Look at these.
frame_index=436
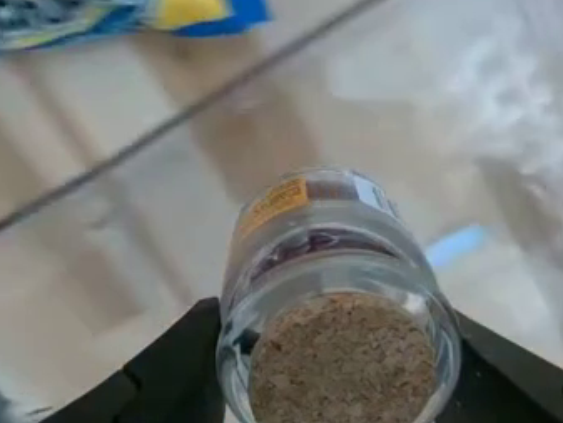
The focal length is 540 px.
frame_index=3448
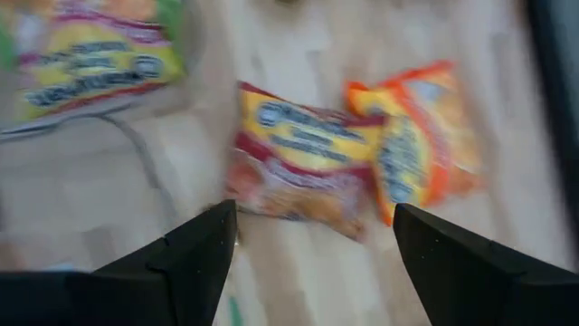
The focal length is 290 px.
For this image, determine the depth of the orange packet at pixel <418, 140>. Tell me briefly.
Maybe 274 mm.
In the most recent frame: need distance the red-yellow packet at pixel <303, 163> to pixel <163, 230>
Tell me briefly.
I get 143 mm.
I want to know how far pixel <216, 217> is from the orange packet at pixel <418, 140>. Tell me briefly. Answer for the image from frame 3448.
It comes to 237 mm.
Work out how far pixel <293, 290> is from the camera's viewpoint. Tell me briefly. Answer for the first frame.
It's roughly 84 mm from the lens.
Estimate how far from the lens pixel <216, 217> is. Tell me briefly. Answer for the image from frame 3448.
88 mm from the camera.
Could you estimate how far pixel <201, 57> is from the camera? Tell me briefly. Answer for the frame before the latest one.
It's roughly 203 mm from the lens.
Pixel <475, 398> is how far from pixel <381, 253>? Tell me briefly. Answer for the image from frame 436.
Estimated: 27 mm.
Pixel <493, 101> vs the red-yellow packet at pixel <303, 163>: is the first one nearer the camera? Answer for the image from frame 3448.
no
